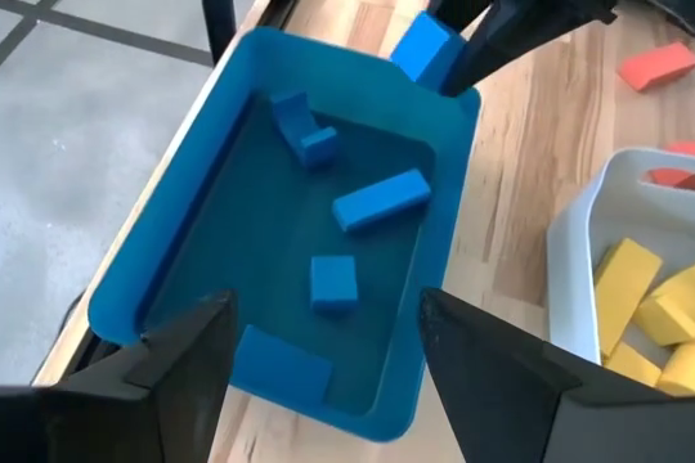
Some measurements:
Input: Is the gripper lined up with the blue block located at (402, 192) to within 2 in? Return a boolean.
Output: False
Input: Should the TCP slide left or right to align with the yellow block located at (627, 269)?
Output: I'd say right.
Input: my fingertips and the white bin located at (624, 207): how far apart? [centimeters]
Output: About 30.7 cm.
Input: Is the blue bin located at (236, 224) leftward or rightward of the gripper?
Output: Left, as far as I can tell.
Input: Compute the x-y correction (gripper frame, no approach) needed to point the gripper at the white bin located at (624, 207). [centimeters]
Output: The in-plane displacement from the gripper axis to the white bin located at (624, 207) amounts to 23.2 cm to the right and 3.0 cm down.
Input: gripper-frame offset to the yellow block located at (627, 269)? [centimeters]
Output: You'd move 22.4 cm to the right, 6.8 cm down and 17.2 cm forward.
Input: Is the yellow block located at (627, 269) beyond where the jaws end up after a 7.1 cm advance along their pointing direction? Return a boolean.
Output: True
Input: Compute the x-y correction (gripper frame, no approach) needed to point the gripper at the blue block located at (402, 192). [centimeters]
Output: The sideways and vertical offset from the gripper's axis to the blue block located at (402, 192) is 6.9 cm to the right and 2.3 cm down.
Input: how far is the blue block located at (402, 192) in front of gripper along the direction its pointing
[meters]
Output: 0.216 m in the pointing direction.
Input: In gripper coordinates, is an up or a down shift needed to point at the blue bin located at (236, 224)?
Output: In the end effector's frame, pointing straight at the blue bin located at (236, 224) requires the gripper to move down.
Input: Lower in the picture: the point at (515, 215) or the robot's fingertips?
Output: The robot's fingertips are lower in the picture.
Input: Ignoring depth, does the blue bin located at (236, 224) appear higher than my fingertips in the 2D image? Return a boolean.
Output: True.
